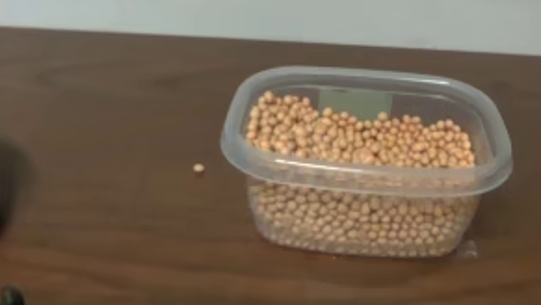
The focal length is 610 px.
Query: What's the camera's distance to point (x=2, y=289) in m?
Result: 0.333
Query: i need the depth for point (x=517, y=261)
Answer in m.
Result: 0.343
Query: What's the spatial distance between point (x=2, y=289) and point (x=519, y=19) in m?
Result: 0.504
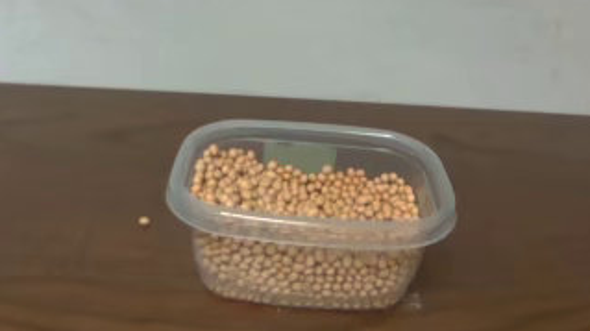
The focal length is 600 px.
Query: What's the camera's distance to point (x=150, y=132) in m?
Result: 0.533
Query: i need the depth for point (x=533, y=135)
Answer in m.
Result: 0.583
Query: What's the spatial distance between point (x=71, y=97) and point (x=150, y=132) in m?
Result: 0.114
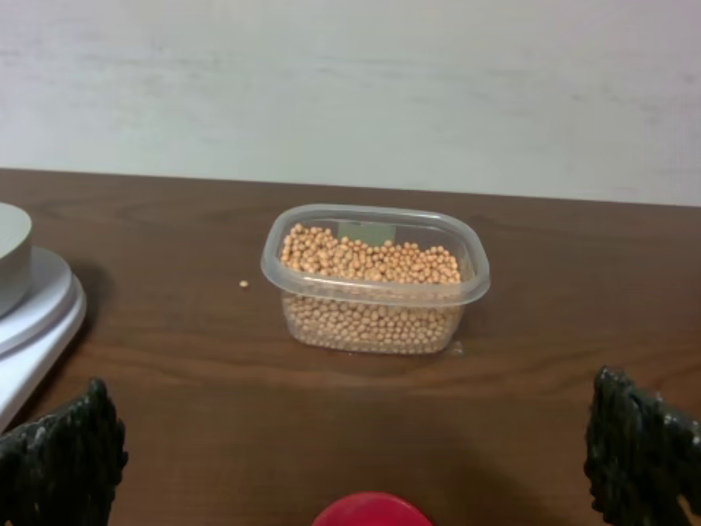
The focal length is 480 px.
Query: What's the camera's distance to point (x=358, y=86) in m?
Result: 0.552
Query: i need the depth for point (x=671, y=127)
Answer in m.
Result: 0.584
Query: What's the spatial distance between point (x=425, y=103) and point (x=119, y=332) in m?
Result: 0.414
